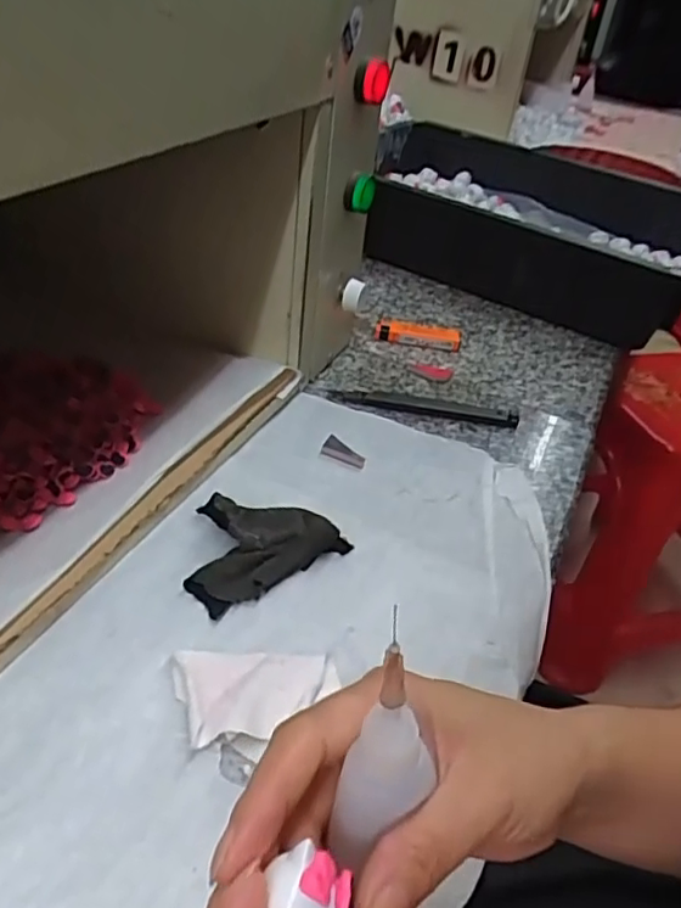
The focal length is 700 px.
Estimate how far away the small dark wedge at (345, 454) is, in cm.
49.4
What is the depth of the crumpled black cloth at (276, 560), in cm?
40.5
